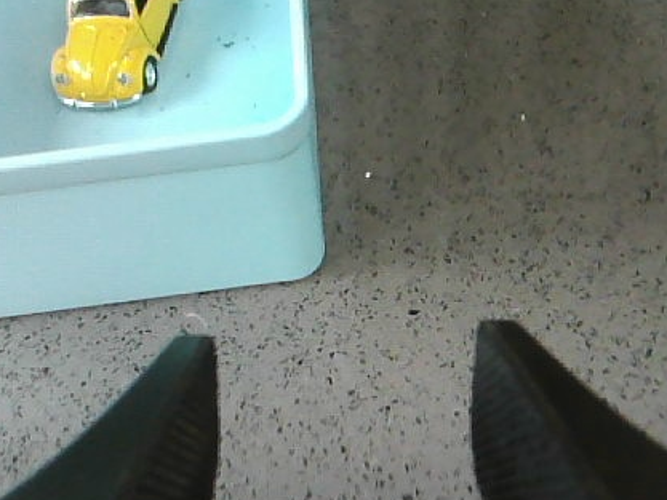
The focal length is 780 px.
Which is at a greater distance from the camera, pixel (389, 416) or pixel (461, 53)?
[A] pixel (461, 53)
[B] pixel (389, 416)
A
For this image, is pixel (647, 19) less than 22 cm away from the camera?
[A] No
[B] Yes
A
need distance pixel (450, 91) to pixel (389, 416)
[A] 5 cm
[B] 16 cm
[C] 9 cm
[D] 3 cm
B
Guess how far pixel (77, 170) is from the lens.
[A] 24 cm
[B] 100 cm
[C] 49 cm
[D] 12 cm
A
